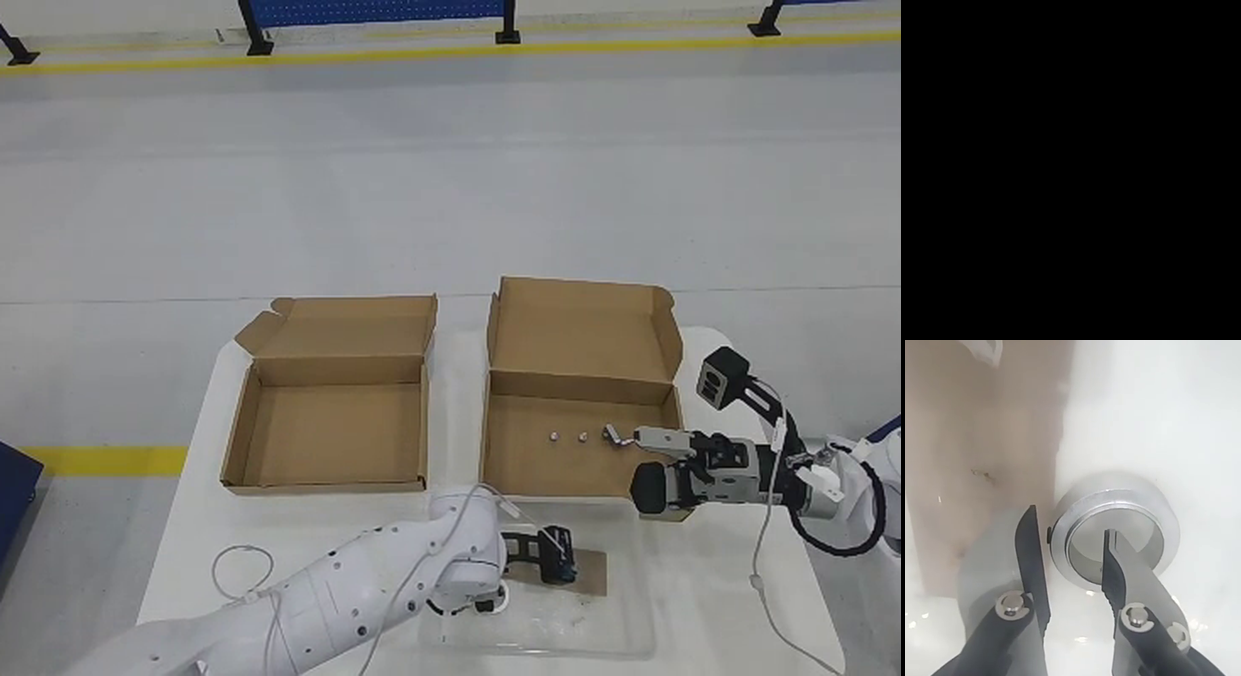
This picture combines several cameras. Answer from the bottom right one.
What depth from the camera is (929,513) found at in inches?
5.42

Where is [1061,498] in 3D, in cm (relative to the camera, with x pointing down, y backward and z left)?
(-0.4, -13.3, 0.4)

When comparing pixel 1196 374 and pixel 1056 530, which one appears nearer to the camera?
pixel 1196 374

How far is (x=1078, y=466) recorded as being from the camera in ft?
0.416

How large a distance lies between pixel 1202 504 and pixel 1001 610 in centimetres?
9.2

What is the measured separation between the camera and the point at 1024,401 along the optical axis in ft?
0.379

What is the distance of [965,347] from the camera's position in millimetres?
107

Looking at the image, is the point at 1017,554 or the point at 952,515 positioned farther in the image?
the point at 952,515

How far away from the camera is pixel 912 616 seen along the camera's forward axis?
0.170m

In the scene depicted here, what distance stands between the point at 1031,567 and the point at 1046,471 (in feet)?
0.128

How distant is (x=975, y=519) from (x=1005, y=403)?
0.165ft

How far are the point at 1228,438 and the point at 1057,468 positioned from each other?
0.211 ft

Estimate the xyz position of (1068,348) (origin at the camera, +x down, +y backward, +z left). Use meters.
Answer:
(-0.051, -0.107, 0.001)

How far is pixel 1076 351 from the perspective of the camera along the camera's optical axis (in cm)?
10.7

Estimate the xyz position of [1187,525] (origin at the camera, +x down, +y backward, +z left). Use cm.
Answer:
(0.8, -13.9, -4.9)

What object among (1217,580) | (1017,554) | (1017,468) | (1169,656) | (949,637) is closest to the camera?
(1169,656)

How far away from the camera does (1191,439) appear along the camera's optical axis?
4.75 inches

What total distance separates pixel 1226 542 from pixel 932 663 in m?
0.180

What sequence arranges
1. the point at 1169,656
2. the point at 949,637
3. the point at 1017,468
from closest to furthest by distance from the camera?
1. the point at 1169,656
2. the point at 1017,468
3. the point at 949,637

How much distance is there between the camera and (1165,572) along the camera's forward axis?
15.2cm

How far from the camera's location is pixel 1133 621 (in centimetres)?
8.6

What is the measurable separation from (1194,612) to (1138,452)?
9.5cm

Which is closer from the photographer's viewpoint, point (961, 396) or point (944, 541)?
point (961, 396)
